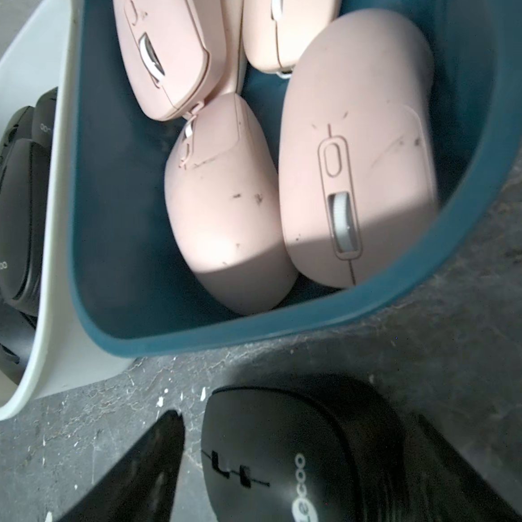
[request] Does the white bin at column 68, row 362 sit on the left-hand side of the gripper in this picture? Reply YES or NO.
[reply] YES.
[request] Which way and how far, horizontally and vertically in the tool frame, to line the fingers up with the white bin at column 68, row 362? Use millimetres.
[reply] 113 millimetres left, 23 millimetres down.
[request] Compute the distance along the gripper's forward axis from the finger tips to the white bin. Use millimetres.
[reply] About 47 millimetres.
